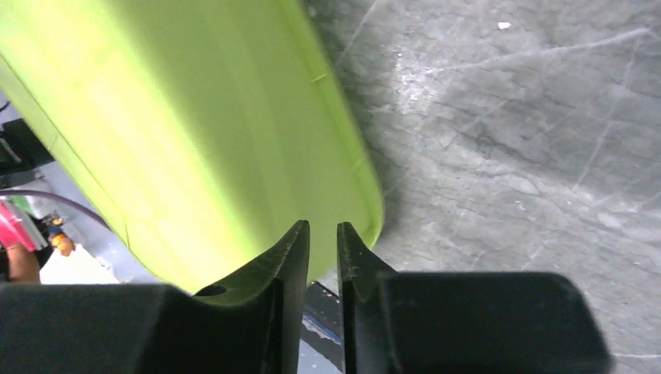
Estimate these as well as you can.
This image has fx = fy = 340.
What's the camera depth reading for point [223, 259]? 17.7 cm
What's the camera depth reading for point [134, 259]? 64.1 cm
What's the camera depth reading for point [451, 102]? 16.8 cm
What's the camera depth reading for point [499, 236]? 19.0 cm
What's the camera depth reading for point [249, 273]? 8.6 cm
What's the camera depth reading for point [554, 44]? 13.4 cm
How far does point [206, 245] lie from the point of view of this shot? 17.9 cm
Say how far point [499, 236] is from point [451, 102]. 8.1 cm
